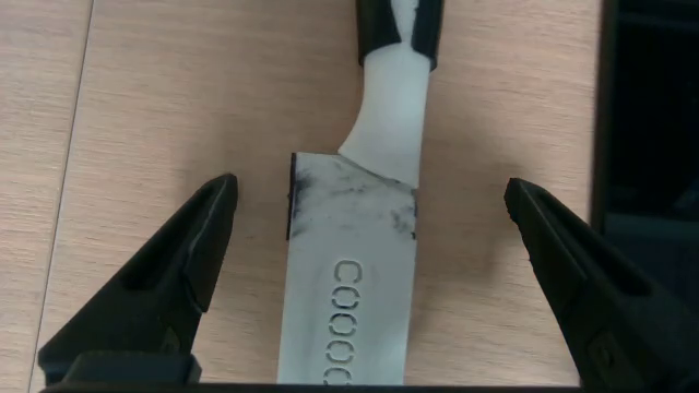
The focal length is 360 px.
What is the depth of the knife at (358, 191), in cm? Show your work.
Physical size ≈ 4.5 cm
Edge pixels: (291, 184), (416, 197)
Size in pixels = √((416 − 291)² + (197 − 184)²) = 126 px
Depth = focal length × physical size / size in pixels = 360 × 4.5 / 126 = 12.9 cm
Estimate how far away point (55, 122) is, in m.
0.149
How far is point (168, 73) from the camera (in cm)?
15.0
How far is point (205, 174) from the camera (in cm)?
15.1
